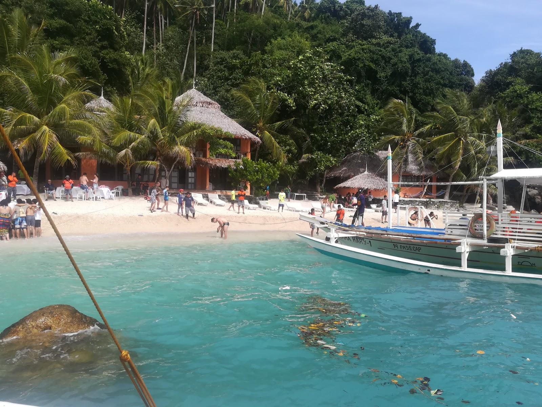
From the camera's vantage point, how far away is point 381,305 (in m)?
9.53

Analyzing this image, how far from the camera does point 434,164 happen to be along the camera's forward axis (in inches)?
1175

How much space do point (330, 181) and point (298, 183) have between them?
10.6 feet

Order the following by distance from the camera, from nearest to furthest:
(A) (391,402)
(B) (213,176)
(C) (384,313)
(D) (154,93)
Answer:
1. (A) (391,402)
2. (C) (384,313)
3. (D) (154,93)
4. (B) (213,176)

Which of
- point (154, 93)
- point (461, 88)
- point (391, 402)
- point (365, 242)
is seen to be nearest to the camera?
point (391, 402)

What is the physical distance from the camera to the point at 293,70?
1105 inches

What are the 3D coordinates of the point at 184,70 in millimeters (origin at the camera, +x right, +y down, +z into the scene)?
(-7172, -11060, 36031)

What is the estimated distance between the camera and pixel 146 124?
2177cm

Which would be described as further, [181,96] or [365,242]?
[181,96]

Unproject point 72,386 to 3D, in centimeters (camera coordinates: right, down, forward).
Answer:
(-254, 233, 554)

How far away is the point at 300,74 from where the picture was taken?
27750 millimetres

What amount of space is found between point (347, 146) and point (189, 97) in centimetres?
1146

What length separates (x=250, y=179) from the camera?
947 inches

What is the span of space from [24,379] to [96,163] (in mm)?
18733

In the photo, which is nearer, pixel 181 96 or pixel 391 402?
pixel 391 402

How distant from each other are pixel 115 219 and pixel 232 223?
16.5ft

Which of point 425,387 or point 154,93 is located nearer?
point 425,387

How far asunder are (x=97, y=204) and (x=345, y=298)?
13267 millimetres

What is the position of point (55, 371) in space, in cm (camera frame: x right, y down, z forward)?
(-290, 227, 584)

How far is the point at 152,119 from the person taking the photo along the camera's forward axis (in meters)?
20.9

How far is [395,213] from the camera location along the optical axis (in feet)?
79.9

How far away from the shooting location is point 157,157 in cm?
2195

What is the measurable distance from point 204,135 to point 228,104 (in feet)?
28.3
